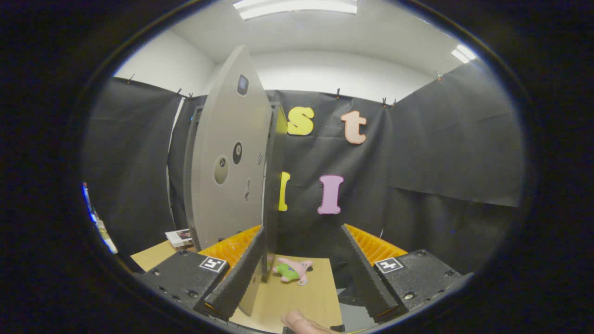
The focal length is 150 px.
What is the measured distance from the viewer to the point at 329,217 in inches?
38.46

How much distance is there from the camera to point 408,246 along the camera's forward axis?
26.47 inches

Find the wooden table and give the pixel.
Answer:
[311,296]

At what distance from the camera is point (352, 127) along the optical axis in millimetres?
980

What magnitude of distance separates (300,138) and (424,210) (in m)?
0.961

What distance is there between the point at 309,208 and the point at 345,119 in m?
0.753

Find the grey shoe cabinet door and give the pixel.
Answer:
[227, 162]

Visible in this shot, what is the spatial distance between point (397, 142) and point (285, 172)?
0.833 metres

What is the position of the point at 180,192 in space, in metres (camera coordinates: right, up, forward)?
(-0.961, -0.178, 0.916)

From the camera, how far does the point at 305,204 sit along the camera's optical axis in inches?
39.04

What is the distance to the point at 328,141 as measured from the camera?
98.9 centimetres

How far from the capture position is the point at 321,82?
1.056 metres

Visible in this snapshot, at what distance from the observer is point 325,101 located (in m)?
1.005

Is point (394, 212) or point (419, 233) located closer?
point (419, 233)

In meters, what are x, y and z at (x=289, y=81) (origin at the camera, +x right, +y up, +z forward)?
(-0.103, 0.890, 1.071)

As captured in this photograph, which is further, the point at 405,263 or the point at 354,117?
the point at 354,117

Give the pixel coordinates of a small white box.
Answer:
(178, 238)

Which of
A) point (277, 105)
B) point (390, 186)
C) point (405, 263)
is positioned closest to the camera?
point (405, 263)

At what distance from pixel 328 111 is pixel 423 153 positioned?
2.381 ft

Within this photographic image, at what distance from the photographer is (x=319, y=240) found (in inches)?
38.43
